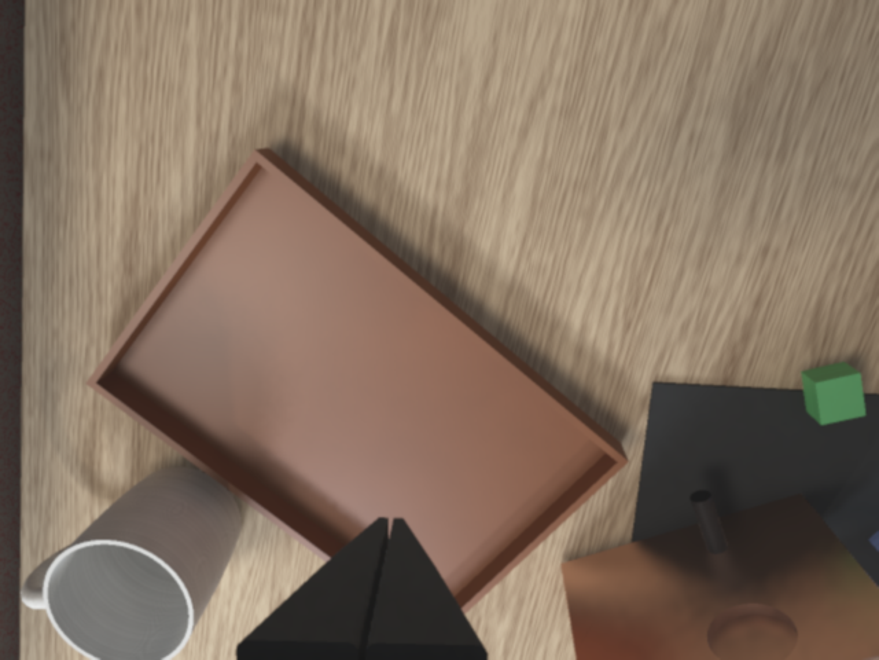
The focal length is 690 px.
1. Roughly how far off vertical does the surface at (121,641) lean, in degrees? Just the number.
0
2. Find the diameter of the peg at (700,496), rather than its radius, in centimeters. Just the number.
1.0
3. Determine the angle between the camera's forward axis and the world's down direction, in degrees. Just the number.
18
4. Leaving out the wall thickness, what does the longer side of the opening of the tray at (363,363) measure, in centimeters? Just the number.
22.5
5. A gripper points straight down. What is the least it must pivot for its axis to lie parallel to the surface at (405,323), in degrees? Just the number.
90
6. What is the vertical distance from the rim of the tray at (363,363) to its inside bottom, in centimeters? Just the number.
1.7
